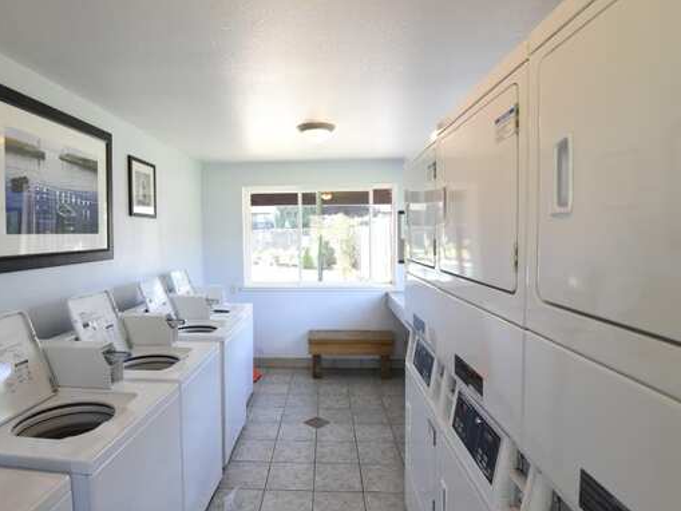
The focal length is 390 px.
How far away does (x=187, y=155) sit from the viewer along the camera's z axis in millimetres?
4126

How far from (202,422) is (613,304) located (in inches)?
81.5

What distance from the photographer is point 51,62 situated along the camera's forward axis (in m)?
1.81

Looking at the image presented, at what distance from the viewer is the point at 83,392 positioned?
1609mm

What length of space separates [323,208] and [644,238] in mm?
4275

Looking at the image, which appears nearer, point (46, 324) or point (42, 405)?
point (42, 405)

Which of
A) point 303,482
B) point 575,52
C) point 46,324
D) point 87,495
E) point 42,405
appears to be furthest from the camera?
point 303,482

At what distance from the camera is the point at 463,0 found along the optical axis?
1482mm

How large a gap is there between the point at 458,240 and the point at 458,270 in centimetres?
10

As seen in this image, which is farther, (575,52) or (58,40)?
(58,40)

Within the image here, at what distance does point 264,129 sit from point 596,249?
2.85 meters

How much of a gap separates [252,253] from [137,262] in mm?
1889

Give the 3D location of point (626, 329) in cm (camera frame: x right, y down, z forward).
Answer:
(42, 11, 63)

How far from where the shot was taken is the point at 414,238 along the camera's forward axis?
6.75 feet

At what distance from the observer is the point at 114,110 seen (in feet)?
8.36

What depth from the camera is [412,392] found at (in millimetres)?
2059

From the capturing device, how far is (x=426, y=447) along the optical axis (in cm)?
174

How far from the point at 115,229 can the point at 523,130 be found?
2.67 meters

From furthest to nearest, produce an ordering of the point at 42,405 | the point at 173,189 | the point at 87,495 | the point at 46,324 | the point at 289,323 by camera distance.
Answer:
the point at 289,323 → the point at 173,189 → the point at 46,324 → the point at 42,405 → the point at 87,495

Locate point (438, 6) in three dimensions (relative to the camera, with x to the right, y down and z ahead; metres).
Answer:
(0.36, -0.94, 1.51)

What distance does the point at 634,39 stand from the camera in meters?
0.60

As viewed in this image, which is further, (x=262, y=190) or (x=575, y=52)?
(x=262, y=190)

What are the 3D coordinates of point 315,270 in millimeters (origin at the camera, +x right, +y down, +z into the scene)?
(-332, 191, 4815)
